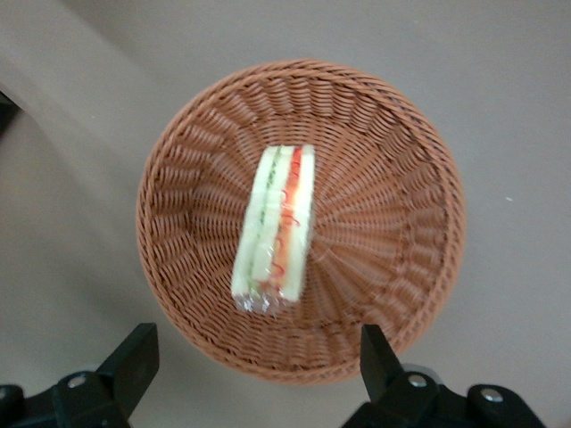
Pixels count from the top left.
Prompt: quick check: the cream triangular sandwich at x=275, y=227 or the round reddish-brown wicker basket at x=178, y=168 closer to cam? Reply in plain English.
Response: The cream triangular sandwich, I think.

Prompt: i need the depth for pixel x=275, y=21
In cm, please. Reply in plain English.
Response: Depth: 33.8 centimetres.

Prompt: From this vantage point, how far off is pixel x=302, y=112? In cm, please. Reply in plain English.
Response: 33.5 centimetres or so.

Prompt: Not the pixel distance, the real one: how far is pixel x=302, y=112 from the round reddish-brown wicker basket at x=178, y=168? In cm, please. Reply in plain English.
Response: Around 13.0 centimetres.

